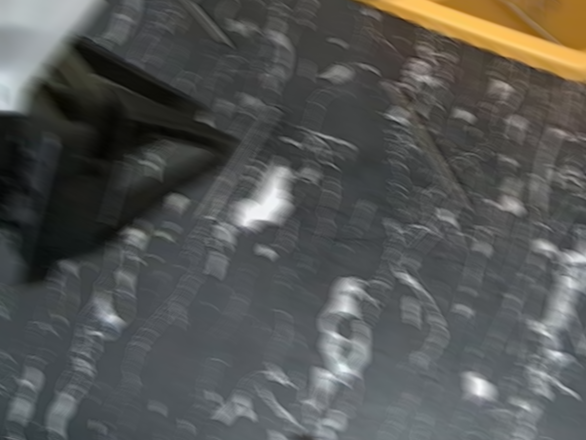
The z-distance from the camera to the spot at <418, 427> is 27.8 centimeters.
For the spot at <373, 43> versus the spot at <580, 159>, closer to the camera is the spot at <580, 159>.
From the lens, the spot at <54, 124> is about 24.2 centimeters away.
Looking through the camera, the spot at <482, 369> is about 26.3 centimeters away.
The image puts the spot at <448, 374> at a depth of 27.2 centimeters.
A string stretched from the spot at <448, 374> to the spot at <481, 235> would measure 5.8 centimeters.
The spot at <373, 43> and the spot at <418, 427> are 18.0 centimeters apart.
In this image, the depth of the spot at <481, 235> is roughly 27.1 centimeters.
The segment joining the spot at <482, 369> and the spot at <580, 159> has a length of 9.5 centimeters.
